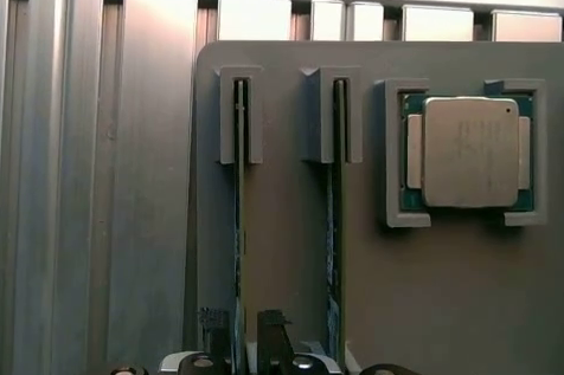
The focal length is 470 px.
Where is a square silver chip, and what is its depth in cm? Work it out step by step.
Position in the image: (472, 133)
Edges: (470, 97), (470, 207)
Size in the image = 207 − 97 = 110 px
Actual size ≈ 4.2 cm
Distance from the camera = focal length × actual size ÷ size in the image = 470 × 4.2 ÷ 110 = 17.9 cm
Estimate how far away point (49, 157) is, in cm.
19.8
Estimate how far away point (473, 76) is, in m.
0.19
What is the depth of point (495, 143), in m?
0.18
